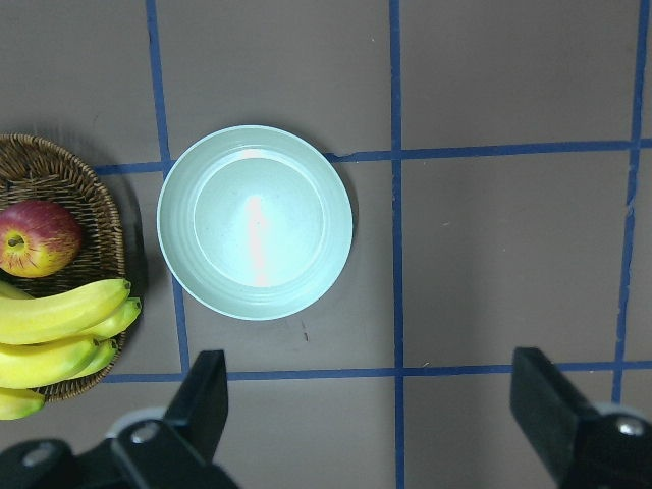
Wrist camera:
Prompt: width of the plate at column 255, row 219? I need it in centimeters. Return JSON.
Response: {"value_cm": 19.6}

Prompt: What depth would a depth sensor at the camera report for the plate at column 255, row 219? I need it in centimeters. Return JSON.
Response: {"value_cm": 49.5}

